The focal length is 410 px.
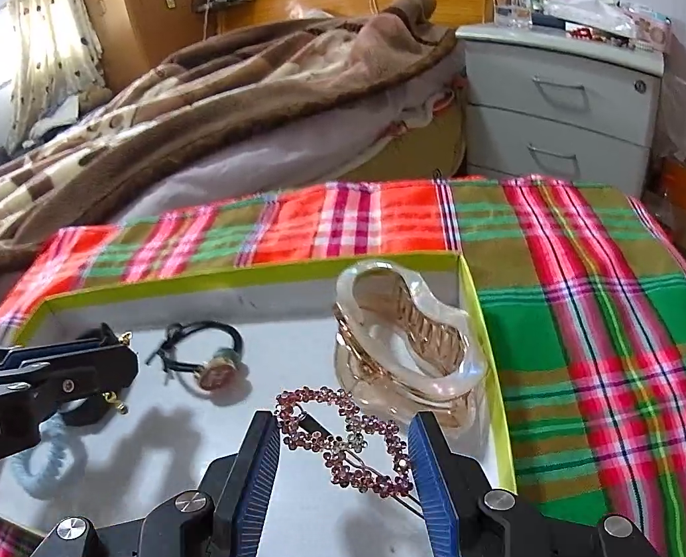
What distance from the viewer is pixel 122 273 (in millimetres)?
290

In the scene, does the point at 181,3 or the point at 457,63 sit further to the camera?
the point at 181,3

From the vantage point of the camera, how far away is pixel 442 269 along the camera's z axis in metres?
0.20

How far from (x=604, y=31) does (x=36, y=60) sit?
2641 millimetres

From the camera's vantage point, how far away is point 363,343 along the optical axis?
0.15 metres

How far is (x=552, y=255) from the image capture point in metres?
0.23

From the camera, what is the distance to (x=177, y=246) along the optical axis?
30.1 cm

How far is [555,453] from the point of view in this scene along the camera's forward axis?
0.454 ft

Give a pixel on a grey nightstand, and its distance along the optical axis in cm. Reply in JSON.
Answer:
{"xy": [562, 109], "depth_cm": 63.1}

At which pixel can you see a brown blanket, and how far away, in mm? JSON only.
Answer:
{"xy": [210, 102], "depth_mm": 569}

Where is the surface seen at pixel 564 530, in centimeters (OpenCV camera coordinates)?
(4.7, 5.1, 6.4)

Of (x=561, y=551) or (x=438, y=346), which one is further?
(x=438, y=346)

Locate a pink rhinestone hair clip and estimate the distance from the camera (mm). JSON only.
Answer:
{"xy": [343, 440], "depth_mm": 117}

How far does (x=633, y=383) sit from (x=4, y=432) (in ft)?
0.79

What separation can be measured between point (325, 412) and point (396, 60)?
73.0cm

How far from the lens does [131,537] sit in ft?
0.21

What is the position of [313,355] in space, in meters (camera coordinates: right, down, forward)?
(-0.014, 0.037, 0.197)

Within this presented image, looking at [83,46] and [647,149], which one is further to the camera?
[83,46]

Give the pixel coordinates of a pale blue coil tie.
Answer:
(48, 463)

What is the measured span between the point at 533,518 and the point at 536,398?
10.8 cm

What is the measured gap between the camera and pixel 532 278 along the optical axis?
217 millimetres
